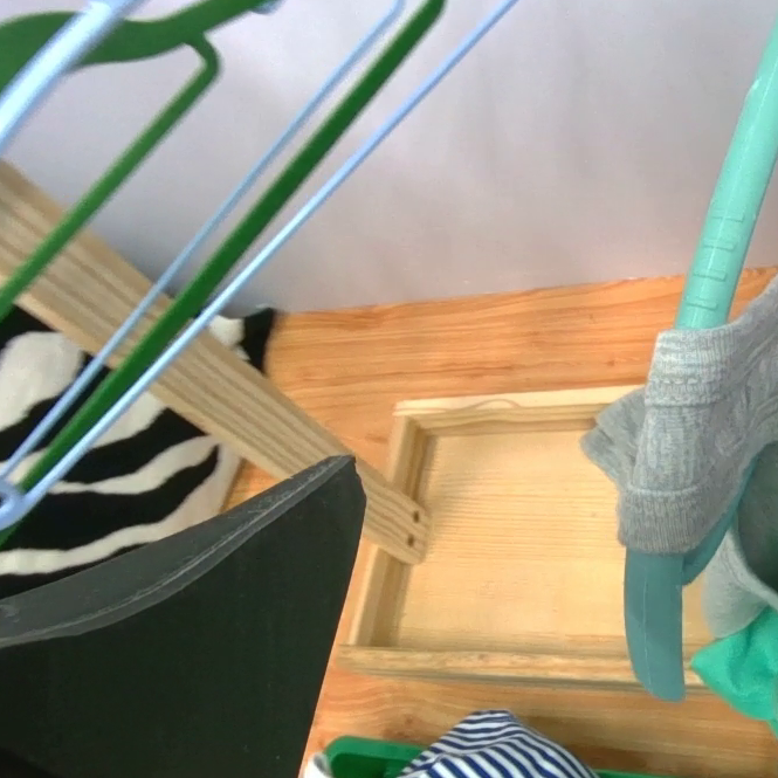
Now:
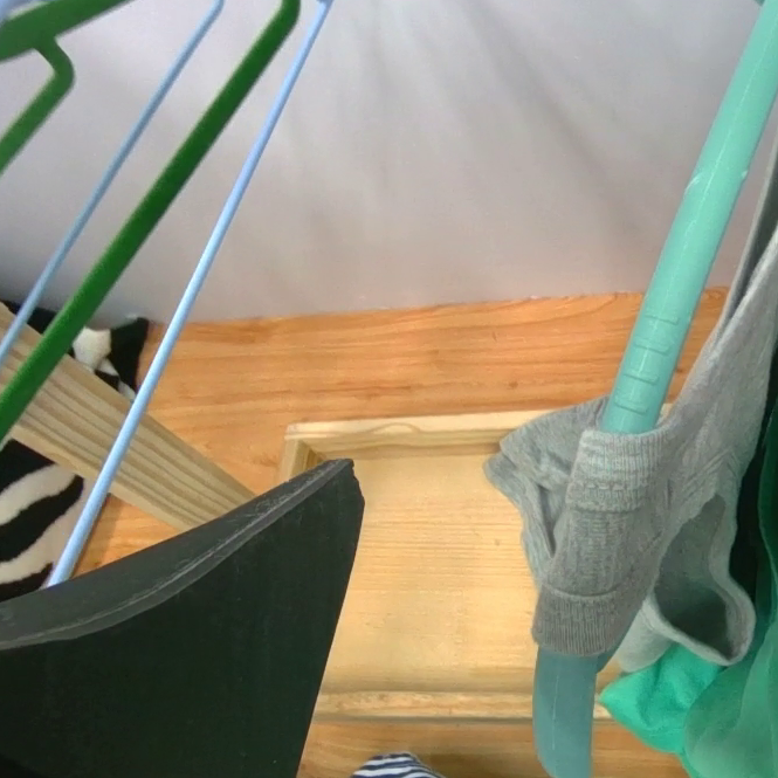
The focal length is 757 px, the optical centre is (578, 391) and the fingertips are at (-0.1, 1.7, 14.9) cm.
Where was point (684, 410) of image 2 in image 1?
[756, 309]
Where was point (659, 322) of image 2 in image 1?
[725, 221]
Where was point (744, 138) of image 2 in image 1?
out of view
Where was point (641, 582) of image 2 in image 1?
[722, 483]
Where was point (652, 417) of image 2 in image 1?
[722, 313]
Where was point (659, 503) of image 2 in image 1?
[737, 406]
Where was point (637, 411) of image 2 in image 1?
[707, 307]
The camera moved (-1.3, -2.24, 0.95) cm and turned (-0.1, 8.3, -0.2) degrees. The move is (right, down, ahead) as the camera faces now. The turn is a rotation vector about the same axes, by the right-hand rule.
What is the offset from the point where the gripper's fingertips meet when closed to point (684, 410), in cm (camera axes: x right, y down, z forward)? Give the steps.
In image 1: (756, 309)
Lens distortion: small
Without the rotation = (756, 309) rotated by (0.1, -8.3, 0.2) degrees = (644, 310)
Disparity in y = 310 - 410 = -100 px
Pixels from centre = 310 - 391 = -81 px
Depth = (focal length · move down - pixels from centre · move ahead) / disparity = (757 · (-2.24) - (-81) · 0.95) / (-100) = (-1695.68 - (-76.95)) / (-100) = -1618.73 / (-100) = 16.2 cm
Right of the camera = (x - centre x) · depth / focal length = (684 - 578) · 16.2 / 757 = 2.3 cm
Down from the camera = (y - centre y) · depth / focal length = (410 - 391) · 16.2 / 757 = 0.4 cm
From the fingertips = (right, down, depth) - fingertips = (2.3, 0.4, 16.2) - (-0.1, 1.7, 14.9) = (2.4, -1.3, 1.3) cm
Between the fingers? no
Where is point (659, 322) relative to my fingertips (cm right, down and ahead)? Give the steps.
In image 1: (725, 221)
Lens distortion: small
Without the rotation = (725, 221) rotated by (0.1, -8.3, 0.2) degrees = (614, 223)
Disparity in y = 223 - 322 = -99 px
Pixels from centre = 223 - 391 = -168 px
Depth = (focal length · move down - pixels from centre · move ahead) / disparity = (757 · (-2.24) - (-168) · 0.95) / (-99) = (-1695.68 - (-159.6)) / (-99) = -1536.08 / (-99) = 15.5 cm
Right of the camera = (x - centre x) · depth / focal length = (659 - 578) · 15.5 / 757 = 1.7 cm
Down from the camera = (y - centre y) · depth / focal length = (322 - 391) · 15.5 / 757 = -1.4 cm
From the fingertips = (right, down, depth) - fingertips = (1.7, -1.4, 15.5) - (-0.1, 1.7, 14.9) = (1.8, -3.1, 0.6) cm
Between the fingers? no
